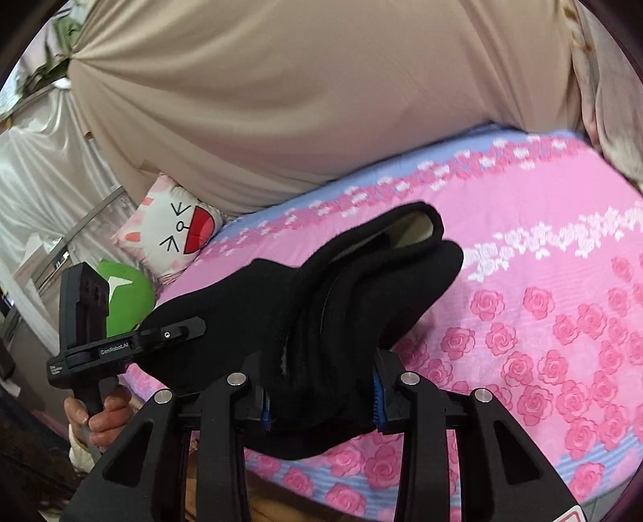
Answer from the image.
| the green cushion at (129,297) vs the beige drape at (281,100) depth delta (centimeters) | 20.8 |
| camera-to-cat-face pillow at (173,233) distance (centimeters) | 79.5 |
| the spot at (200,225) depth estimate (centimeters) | 85.6 |
